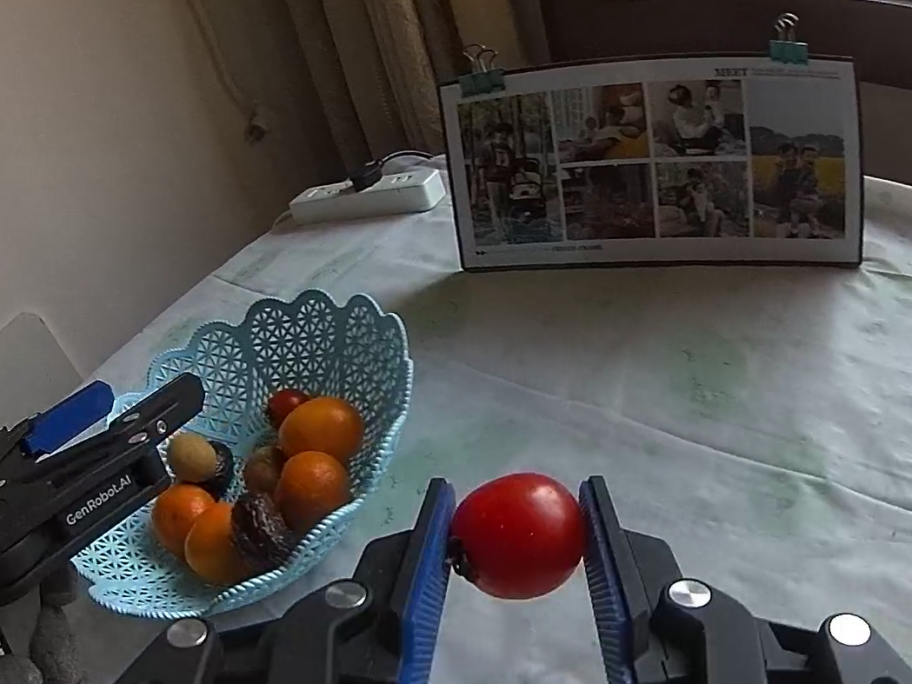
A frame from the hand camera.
From the lens, the clipped photo sheet is about 32.6 centimetres away.
For the red tomato at column 519, row 530, the width is 2.6 centimetres.
A straight line from the clipped photo sheet at column 654, row 158 to the red tomato at column 519, row 530 would be 29.2 centimetres long.
